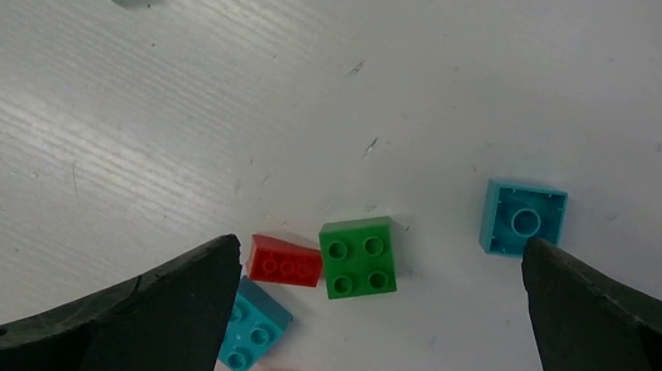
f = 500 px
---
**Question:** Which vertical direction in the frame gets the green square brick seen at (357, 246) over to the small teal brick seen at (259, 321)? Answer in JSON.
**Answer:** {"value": "down"}

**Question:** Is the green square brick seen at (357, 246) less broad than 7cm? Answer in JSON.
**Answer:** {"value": true}

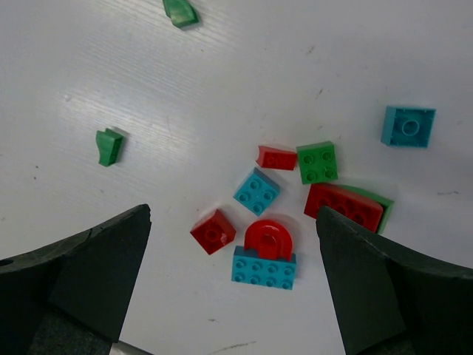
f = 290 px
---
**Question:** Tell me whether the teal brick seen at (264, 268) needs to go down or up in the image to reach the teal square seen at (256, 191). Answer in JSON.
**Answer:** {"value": "up"}

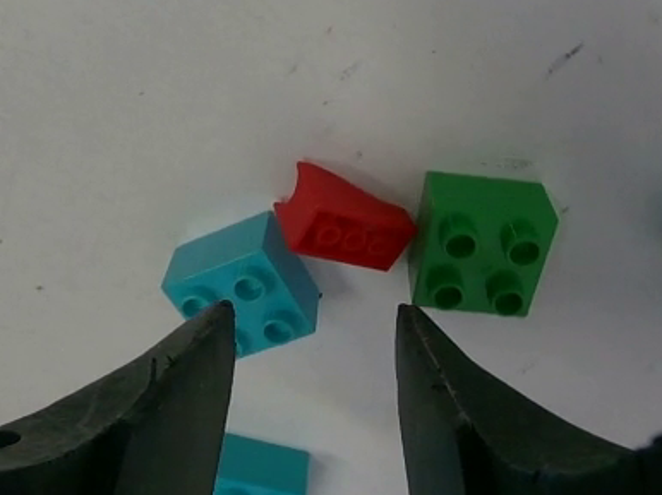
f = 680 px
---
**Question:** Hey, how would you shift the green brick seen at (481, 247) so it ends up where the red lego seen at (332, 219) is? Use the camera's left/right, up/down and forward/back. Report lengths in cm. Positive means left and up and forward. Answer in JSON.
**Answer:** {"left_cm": 3.8, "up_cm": 0.7, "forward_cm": 0.0}

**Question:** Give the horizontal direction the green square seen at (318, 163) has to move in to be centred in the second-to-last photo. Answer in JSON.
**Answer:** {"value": "left"}

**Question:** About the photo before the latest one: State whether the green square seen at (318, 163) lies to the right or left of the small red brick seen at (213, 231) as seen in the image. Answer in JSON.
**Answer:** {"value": "right"}

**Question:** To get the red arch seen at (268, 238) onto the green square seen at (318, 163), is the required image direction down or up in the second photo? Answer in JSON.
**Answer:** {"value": "up"}

